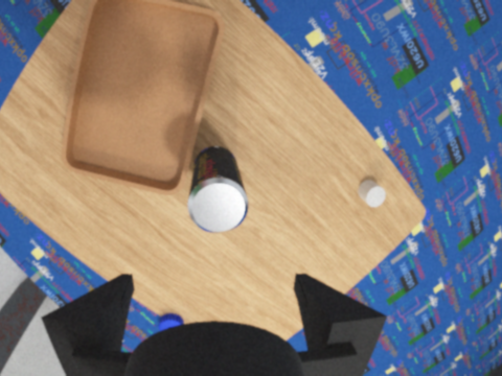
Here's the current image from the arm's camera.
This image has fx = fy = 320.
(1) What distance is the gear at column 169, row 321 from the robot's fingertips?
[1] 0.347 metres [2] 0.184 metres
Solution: [1]
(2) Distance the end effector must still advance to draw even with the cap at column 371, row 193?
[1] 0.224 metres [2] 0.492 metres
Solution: [1]
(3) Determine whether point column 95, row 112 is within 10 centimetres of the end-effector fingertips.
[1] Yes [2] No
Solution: [2]
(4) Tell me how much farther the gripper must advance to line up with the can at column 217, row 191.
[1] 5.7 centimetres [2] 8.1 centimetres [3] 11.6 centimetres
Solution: [3]
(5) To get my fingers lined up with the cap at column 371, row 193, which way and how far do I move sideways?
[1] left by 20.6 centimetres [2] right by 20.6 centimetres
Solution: [2]
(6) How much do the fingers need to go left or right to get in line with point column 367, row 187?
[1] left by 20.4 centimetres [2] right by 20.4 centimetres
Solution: [2]
